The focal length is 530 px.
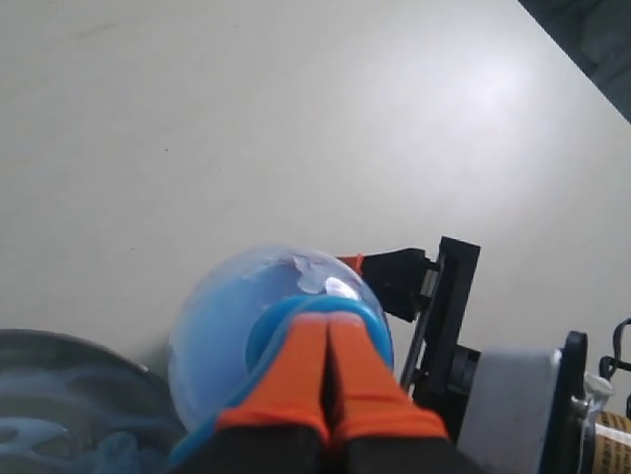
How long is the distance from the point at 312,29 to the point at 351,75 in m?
0.049

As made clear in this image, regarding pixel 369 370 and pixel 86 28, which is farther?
pixel 86 28

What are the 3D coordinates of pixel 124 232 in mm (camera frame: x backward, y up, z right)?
(-337, 3, -119)

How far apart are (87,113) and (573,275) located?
16.34 inches

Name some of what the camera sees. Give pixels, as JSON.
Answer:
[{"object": "bottle", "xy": [230, 321]}]

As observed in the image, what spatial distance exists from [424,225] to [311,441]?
36.8 cm

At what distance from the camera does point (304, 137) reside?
0.407m

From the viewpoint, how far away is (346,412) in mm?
83

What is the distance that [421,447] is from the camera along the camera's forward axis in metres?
0.074

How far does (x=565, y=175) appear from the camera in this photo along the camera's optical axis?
510mm

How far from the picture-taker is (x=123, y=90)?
362mm

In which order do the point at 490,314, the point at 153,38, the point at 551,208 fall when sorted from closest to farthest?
the point at 153,38, the point at 490,314, the point at 551,208

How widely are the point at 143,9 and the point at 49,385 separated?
26.0 cm

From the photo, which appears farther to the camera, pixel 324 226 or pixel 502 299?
pixel 502 299

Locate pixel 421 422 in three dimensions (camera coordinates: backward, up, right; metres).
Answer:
(-0.081, -0.027, 0.016)

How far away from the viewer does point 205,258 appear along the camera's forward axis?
1.153ft

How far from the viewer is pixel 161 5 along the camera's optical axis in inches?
15.40

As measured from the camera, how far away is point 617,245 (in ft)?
1.680
